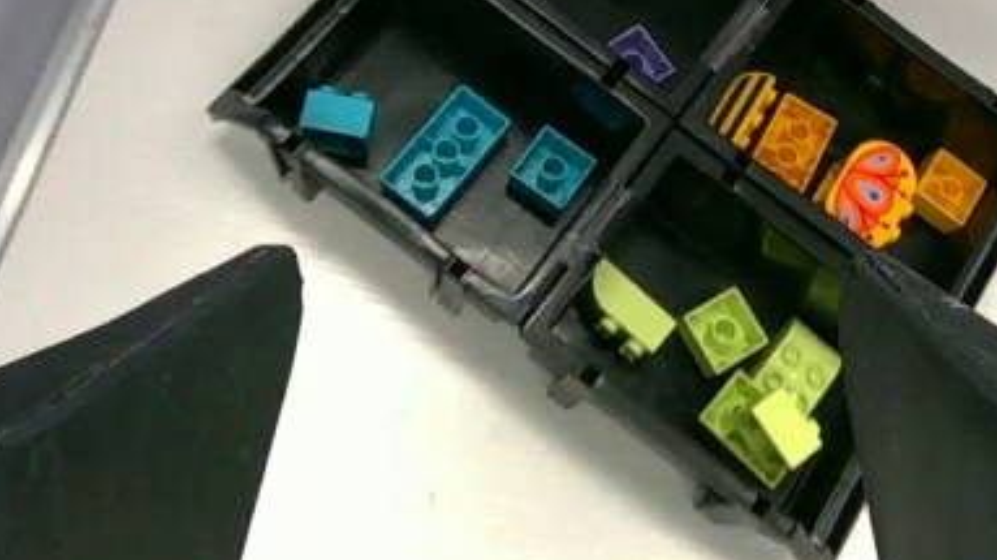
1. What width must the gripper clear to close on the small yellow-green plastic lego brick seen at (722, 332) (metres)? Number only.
0.036
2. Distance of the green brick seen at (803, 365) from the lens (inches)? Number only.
19.5
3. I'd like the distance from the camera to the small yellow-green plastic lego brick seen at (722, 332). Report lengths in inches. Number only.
19.5
